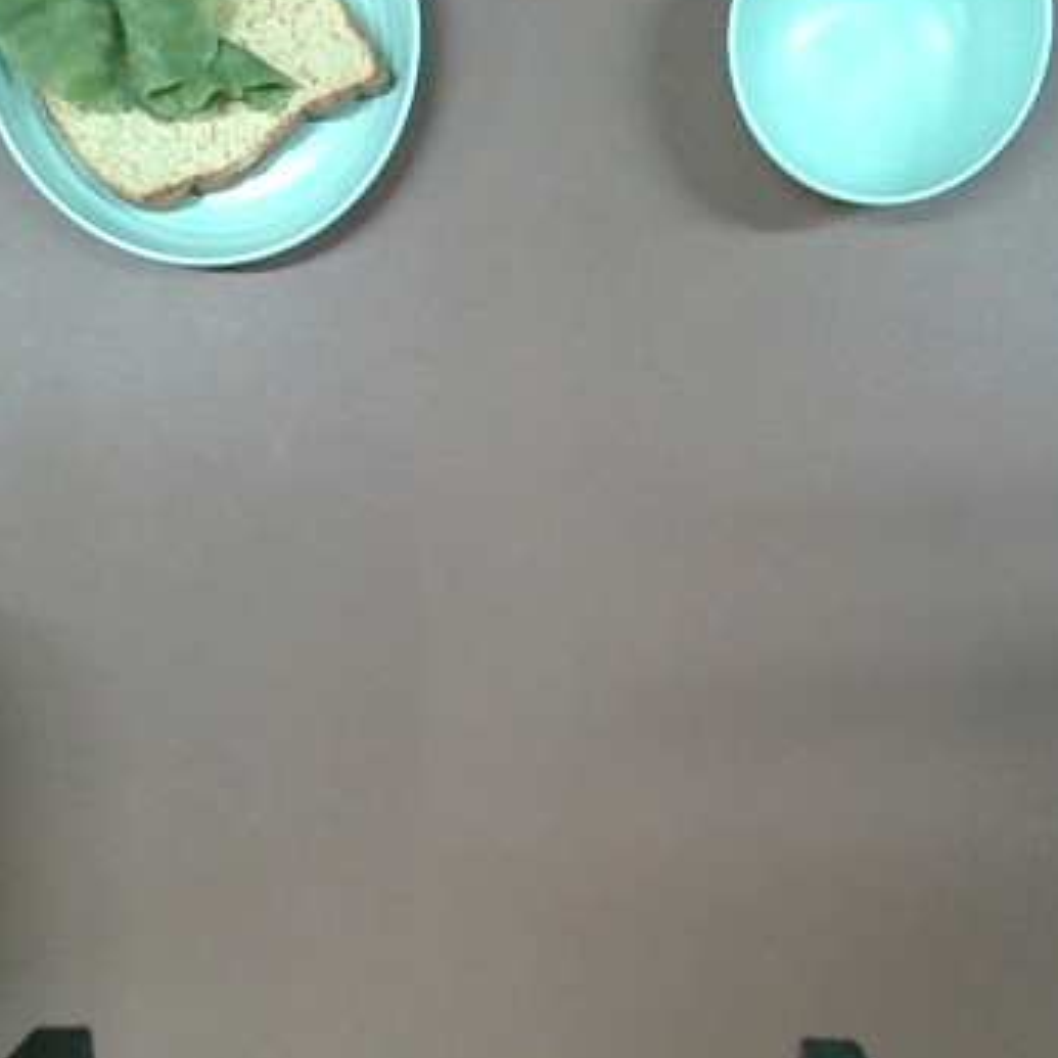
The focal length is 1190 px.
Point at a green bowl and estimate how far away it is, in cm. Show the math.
Location: (890, 26)
Edge pixels: (731, 55), (1047, 55)
Apparent size = 1047 - 731 = 316 px
True size ≈ 13.3 cm
Distance from the camera = focal length * true size / apparent size = 1190 * 13.3 / 316 = 50.1 cm
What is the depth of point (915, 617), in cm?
60.2
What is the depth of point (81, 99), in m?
0.52
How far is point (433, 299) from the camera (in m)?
0.57
